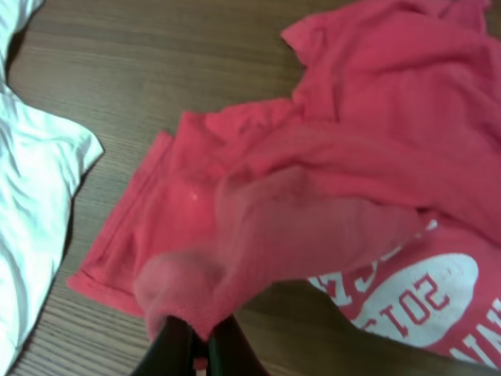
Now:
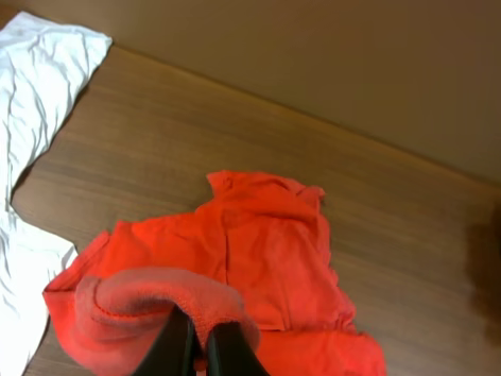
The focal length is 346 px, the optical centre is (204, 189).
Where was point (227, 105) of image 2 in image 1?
out of view
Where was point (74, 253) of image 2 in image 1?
[95, 143]
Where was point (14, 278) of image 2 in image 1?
[24, 177]
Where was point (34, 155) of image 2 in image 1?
[25, 12]
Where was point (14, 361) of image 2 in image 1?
[37, 274]
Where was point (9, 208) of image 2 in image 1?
[4, 89]
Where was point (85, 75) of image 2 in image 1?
out of view
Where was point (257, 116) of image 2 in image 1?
out of view
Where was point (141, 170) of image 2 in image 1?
[172, 14]
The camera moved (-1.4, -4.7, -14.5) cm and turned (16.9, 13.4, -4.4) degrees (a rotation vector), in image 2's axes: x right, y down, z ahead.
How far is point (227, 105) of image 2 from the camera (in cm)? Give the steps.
Match in image 1: out of view, so can't triangulate
Estimated depth ≈ 58.9 cm
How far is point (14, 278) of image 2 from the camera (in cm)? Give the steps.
Match in image 1: (24, 177)
Lens distortion: small
Corrected for the turn = (24, 177) rotated by (-16.9, -13.4, 4.4) degrees = (-107, 268)
Shift in x = -107 - 14 = -121 px
Pixels from centre = -107 - 204 = -311 px
Depth = (focal length × move right - pixels from centre × move ahead) / shift = (346 × (-1.4) - (-311) × (-14.5)) / (-121) = (-484.4 - 4509.5) / (-121) = -4993.9 / (-121) = 41.3 cm
